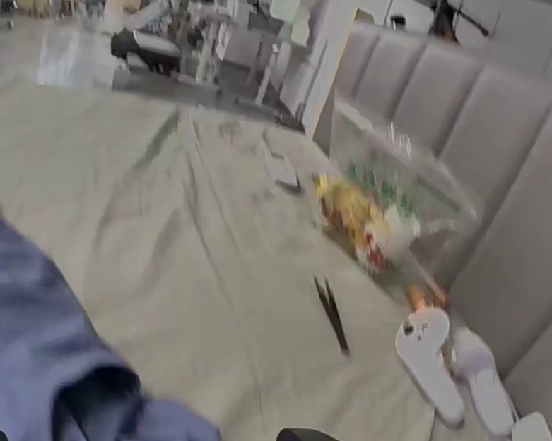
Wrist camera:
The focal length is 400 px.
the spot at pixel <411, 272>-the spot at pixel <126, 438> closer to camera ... The spot at pixel <126, 438>
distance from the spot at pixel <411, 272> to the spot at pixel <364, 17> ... 74.5 centimetres
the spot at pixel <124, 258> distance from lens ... 37.6 centimetres
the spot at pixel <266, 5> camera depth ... 497.6 centimetres
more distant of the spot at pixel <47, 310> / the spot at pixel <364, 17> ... The spot at pixel <364, 17>
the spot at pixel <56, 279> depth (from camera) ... 29.7 centimetres
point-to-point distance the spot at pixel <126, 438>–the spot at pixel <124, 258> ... 20.5 centimetres
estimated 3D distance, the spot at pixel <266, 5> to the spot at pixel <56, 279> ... 550.8 centimetres
